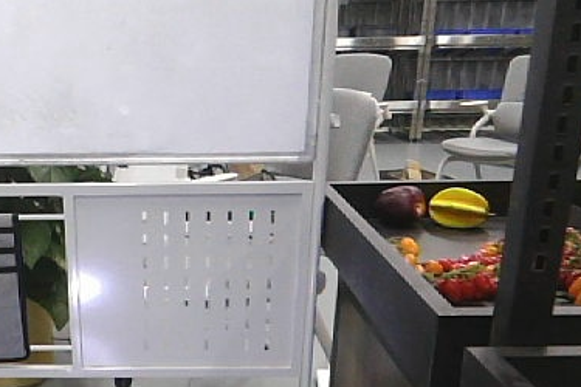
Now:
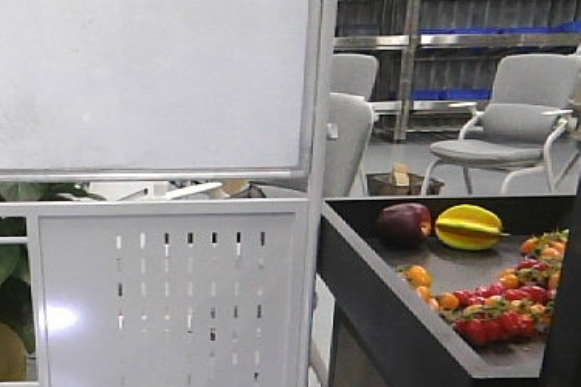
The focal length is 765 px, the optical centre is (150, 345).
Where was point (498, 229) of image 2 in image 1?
[484, 209]
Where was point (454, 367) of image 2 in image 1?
[426, 310]
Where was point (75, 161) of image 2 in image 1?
[106, 147]
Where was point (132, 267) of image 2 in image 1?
[156, 241]
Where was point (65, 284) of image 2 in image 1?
[96, 256]
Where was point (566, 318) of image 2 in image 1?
[508, 259]
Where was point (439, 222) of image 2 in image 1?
[432, 203]
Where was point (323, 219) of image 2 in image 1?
[326, 199]
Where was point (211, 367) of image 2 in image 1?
[226, 333]
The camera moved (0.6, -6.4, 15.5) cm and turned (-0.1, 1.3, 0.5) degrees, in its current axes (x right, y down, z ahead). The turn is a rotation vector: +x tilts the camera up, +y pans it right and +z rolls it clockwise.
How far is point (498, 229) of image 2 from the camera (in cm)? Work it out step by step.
Match in image 1: (484, 209)
Lens distortion: small
With the camera's turn undone = (484, 209) rotated by (0.1, -1.3, -0.5) degrees = (462, 206)
Shift in x = 462 − 498 = -36 px
Pixels from centre = 462 − 150 = 312 px
Depth = (focal length × move right − pixels from centre × move ahead) / shift = (765 × 0.6 − 312 × 15.5) / (-36) = (459 − 4836) / (-36) = -4377 / (-36) = 121.6 cm
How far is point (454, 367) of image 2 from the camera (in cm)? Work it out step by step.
Match in image 1: (426, 310)
Lens distortion: small
With the camera's turn undone = (426, 310) rotated by (0.1, -1.3, -0.5) degrees = (406, 307)
Shift in y = 307 − 367 = -60 px
Pixels from centre = 307 − 345 = -38 px
Depth = (focal length × move down − pixels from centre × move ahead) / shift = (765 × (-6.4) − (-38) × 15.5) / (-60) = (-4896 − (-589)) / (-60) = -4307 / (-60) = 71.8 cm
